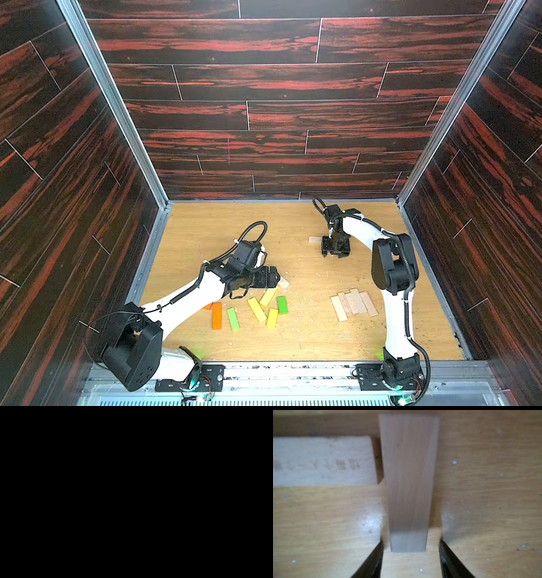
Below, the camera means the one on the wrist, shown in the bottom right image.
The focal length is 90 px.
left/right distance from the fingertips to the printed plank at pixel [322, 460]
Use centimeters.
Left by 4.7cm.
